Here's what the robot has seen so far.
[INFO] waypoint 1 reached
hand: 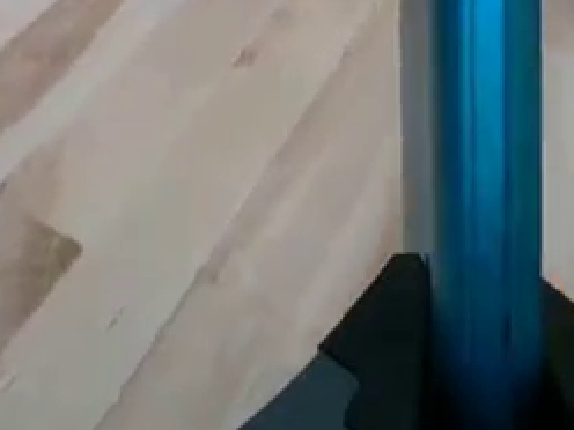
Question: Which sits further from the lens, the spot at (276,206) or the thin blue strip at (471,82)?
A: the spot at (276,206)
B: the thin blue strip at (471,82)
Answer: A: the spot at (276,206)

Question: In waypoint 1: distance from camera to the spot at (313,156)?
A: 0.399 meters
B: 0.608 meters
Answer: A: 0.399 meters

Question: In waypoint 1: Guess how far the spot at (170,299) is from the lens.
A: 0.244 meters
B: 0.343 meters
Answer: B: 0.343 meters

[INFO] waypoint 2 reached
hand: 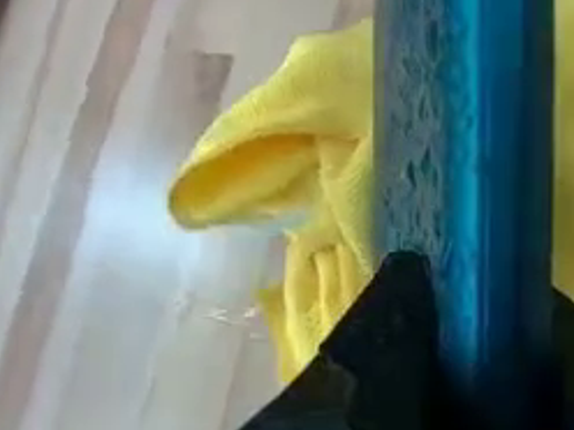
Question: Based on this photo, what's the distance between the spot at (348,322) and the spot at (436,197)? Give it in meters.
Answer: 0.017 meters

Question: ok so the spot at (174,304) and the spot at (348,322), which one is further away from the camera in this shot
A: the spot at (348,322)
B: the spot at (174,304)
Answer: B: the spot at (174,304)

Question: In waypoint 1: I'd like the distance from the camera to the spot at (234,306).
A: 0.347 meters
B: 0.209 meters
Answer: A: 0.347 meters

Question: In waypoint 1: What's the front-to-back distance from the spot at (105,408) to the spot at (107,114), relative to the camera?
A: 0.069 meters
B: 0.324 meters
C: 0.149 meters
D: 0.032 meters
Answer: A: 0.069 meters

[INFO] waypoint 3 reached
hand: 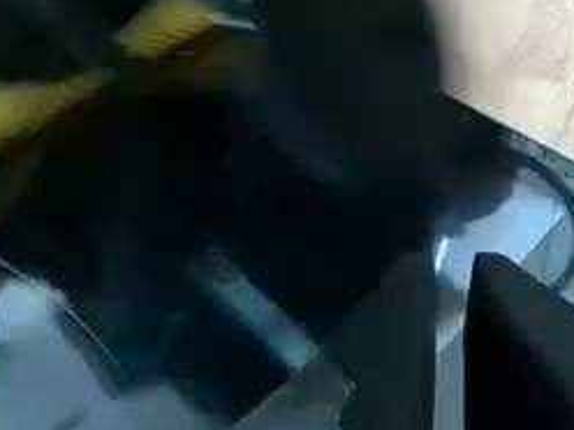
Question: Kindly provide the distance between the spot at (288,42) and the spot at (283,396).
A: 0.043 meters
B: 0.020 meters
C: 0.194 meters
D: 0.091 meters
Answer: A: 0.043 meters

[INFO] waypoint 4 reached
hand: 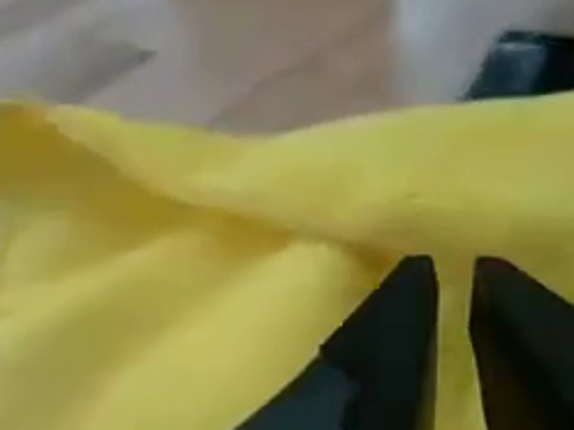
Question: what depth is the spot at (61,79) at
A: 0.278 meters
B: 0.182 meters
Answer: A: 0.278 meters

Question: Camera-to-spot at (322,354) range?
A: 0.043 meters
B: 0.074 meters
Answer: B: 0.074 meters

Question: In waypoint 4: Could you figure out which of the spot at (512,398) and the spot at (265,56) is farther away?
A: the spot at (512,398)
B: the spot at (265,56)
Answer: B: the spot at (265,56)

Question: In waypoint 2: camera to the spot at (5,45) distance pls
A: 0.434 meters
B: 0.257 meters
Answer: A: 0.434 meters

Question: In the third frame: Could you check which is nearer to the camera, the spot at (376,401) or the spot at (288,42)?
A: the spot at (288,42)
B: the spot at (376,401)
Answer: B: the spot at (376,401)

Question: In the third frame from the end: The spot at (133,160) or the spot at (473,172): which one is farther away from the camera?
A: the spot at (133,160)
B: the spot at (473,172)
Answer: A: the spot at (133,160)

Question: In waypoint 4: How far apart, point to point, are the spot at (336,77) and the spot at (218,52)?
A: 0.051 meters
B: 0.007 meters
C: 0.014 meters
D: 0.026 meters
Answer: A: 0.051 meters

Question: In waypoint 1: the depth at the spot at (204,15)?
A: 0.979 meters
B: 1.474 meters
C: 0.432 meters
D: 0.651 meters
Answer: C: 0.432 meters

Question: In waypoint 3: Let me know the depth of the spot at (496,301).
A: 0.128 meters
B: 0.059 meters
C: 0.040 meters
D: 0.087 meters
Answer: D: 0.087 meters

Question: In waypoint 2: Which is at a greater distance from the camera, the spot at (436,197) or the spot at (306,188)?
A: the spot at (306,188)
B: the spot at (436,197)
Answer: A: the spot at (306,188)

